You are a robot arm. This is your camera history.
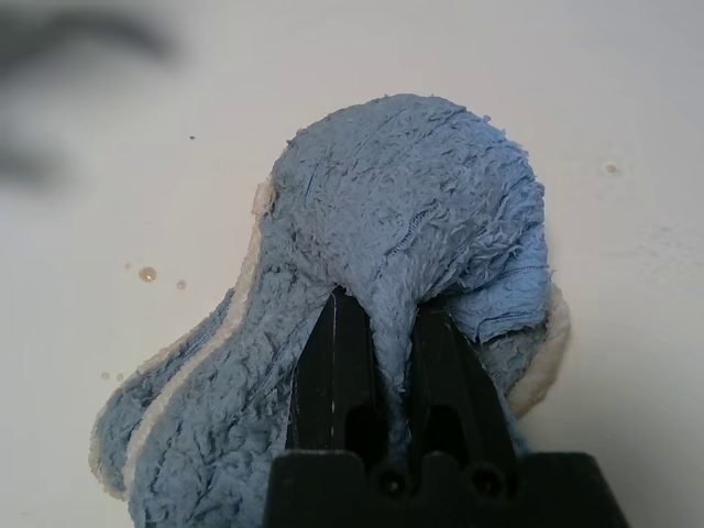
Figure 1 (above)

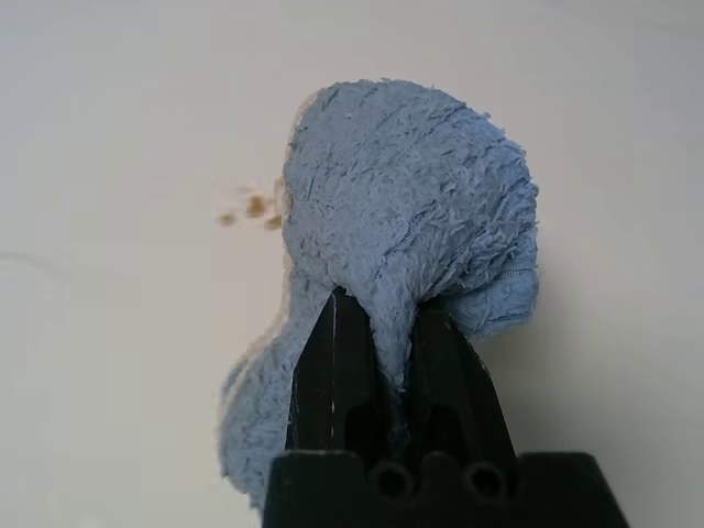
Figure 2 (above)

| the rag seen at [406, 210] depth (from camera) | 9.9 centimeters |
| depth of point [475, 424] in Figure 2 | 7.1 centimeters |
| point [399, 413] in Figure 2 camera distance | 8.9 centimeters |
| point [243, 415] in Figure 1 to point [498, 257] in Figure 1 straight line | 7.3 centimeters |
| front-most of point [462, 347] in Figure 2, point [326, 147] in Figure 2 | point [462, 347] in Figure 2 |
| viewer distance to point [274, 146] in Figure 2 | 25.7 centimeters |
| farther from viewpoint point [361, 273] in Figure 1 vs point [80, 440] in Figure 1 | point [80, 440] in Figure 1 |
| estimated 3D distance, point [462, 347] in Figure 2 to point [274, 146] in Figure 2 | 20.1 centimeters |
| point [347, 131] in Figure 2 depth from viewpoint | 11.4 centimeters |
